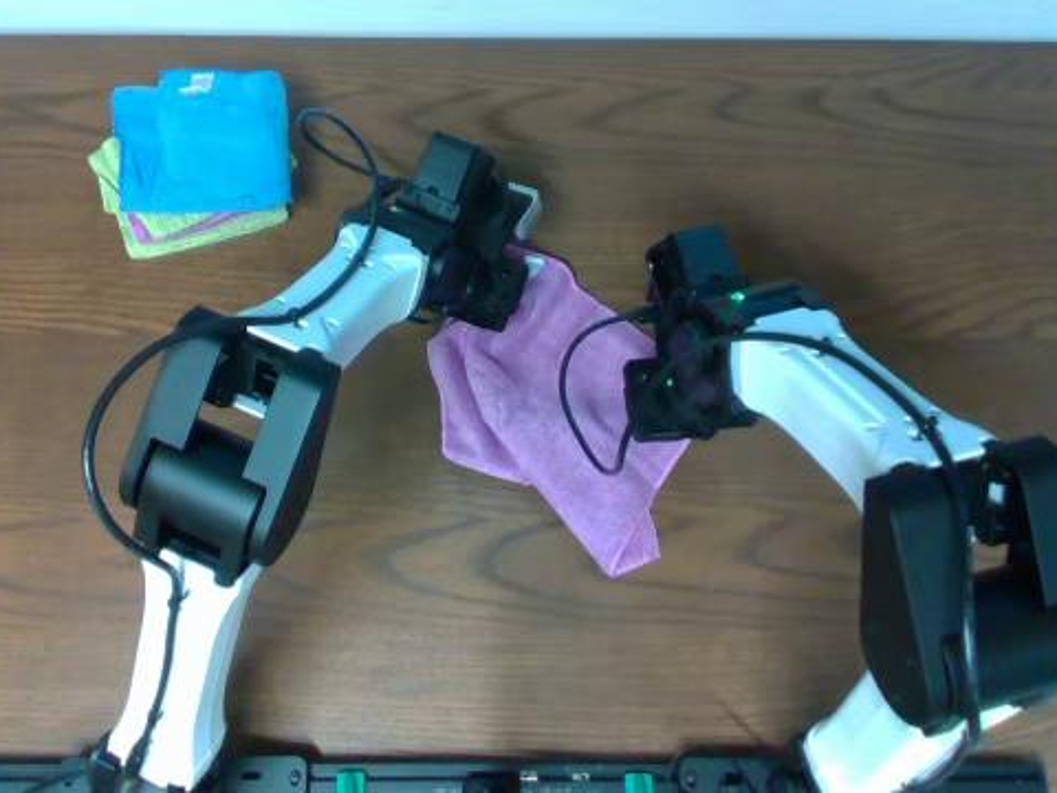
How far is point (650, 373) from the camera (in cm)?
82.7
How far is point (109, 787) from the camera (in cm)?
67.5
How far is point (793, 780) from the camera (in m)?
0.698
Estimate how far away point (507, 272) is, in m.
0.872
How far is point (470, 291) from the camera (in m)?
0.850
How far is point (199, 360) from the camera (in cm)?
54.1
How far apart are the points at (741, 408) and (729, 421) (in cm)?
1.5
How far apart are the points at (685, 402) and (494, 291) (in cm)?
20.1
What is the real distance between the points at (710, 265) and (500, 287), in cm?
21.0
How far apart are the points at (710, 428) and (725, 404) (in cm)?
7.2
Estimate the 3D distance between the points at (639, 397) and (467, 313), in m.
0.171
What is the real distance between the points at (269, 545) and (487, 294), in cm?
38.5
